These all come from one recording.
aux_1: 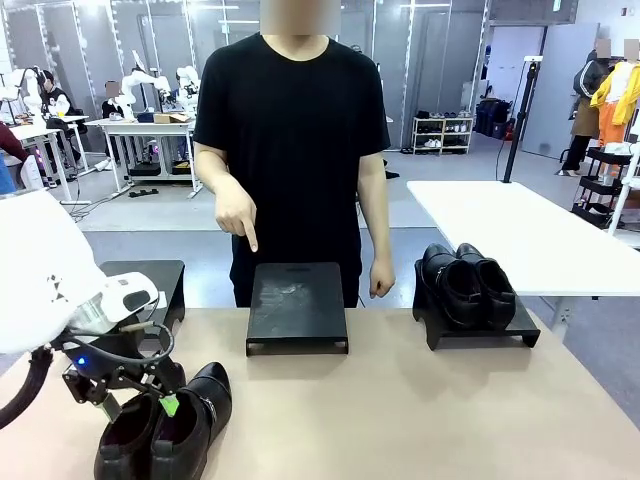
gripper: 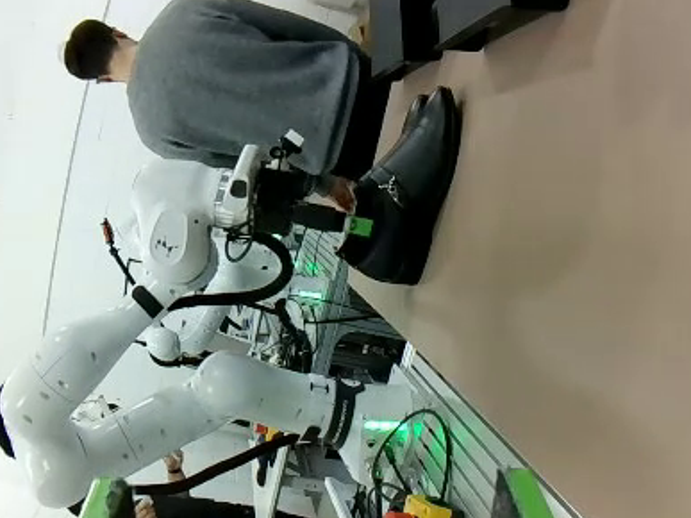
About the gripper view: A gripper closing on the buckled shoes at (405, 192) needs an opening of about 107 mm.
